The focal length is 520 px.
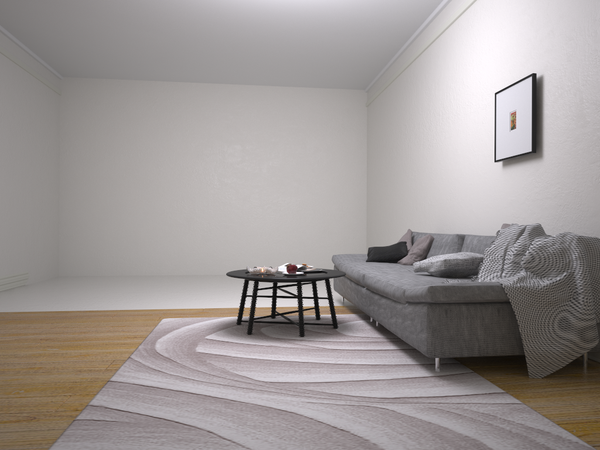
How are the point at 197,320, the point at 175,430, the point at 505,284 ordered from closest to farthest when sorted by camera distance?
the point at 175,430, the point at 505,284, the point at 197,320

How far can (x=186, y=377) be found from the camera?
272 centimetres

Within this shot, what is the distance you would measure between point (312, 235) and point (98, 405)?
674 centimetres

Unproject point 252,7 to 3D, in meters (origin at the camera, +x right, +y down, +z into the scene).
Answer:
(-0.75, -2.39, 5.69)

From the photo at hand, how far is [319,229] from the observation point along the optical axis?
898 centimetres

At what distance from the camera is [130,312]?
15.9ft

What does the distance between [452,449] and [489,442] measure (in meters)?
0.17

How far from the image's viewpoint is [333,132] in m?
9.02

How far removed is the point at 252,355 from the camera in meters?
3.19

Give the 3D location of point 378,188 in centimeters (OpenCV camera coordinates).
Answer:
(92, -60, 832)

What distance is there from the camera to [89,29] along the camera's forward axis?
20.7ft

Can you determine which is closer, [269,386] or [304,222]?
[269,386]

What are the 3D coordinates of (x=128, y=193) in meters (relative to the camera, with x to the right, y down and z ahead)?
(-3.16, -0.52, 8.52)

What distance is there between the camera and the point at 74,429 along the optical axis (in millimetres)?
2031

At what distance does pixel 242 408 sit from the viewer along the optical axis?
227cm

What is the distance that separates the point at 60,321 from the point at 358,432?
3.32 m

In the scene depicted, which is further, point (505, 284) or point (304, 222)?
point (304, 222)

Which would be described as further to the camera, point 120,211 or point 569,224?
point 120,211

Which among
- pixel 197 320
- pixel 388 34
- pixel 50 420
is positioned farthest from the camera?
pixel 388 34

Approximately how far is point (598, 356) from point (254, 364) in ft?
6.71

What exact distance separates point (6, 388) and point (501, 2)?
14.6 feet

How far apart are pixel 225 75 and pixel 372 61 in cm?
239

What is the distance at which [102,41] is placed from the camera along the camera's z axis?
22.2ft
